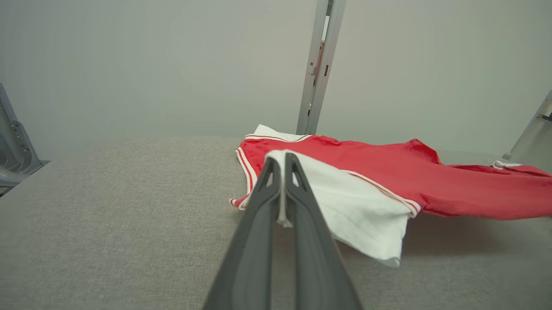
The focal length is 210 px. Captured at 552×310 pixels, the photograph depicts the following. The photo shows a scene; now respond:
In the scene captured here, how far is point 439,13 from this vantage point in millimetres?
627

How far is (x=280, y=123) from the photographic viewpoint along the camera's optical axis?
764mm

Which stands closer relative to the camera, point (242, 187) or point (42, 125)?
point (242, 187)

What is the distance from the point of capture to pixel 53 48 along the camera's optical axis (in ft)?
1.916

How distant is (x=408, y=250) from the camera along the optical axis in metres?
0.240

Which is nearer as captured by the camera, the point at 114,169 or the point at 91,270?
the point at 91,270

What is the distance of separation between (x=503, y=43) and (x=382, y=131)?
0.499 meters

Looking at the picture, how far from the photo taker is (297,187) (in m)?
0.083

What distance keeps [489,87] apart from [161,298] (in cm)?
114.1

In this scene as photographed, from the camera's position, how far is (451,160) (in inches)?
18.60

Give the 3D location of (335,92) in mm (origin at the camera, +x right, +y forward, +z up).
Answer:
(205, 726, 193)

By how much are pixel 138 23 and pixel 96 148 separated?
41.7cm

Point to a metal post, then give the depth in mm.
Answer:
(314, 63), 675 mm

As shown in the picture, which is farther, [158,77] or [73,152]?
[158,77]

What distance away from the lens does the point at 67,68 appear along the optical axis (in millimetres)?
614

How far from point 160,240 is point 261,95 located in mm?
568

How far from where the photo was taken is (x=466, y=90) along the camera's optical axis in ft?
2.490

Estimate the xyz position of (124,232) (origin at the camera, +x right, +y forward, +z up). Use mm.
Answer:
(-167, 226, -93)
